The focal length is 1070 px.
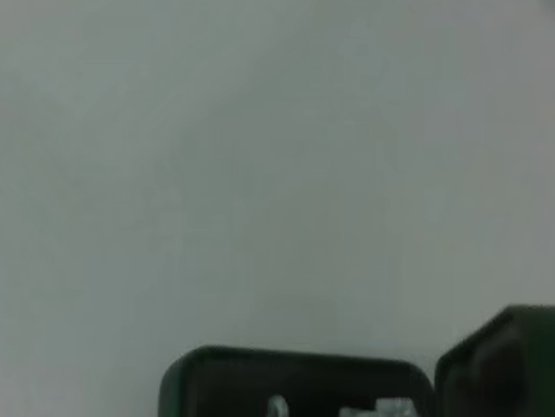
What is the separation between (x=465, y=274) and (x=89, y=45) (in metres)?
0.11

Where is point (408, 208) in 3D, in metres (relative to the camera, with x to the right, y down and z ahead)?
(0.034, 0.000, 0.283)

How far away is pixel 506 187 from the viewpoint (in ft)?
0.95

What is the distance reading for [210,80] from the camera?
0.28m

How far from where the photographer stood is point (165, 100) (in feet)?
0.91

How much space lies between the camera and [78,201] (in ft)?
0.87

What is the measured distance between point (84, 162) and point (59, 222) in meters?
0.02

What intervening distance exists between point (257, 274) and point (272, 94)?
0.05 metres

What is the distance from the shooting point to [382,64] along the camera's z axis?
0.964 ft

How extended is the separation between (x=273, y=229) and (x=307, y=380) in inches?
1.72

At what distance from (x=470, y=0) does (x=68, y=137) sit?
120 millimetres

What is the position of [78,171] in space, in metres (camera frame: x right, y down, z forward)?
(-0.050, -0.009, 0.267)

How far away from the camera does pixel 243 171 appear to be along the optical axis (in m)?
0.28

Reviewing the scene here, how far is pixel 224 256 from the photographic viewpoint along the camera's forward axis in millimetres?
269

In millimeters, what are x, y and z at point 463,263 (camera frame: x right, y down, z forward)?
(48, 14, 281)

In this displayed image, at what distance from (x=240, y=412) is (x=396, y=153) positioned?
8.5 centimetres

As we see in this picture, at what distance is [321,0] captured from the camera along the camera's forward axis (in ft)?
0.97

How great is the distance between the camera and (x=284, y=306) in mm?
269
